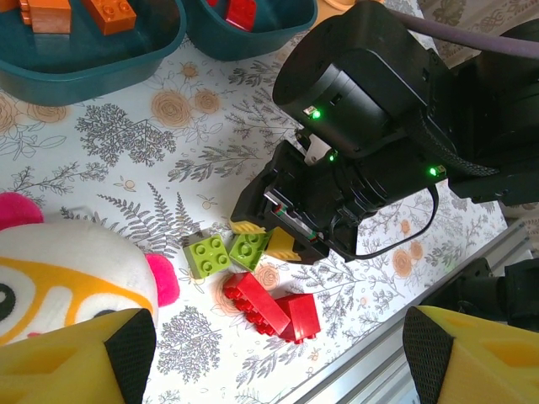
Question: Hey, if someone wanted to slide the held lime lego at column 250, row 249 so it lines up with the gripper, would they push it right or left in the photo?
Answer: right

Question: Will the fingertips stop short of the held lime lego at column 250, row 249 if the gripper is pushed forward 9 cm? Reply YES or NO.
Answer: YES

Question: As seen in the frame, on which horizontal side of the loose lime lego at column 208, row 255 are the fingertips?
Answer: right

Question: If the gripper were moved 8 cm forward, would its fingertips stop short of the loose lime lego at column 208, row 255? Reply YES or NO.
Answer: YES

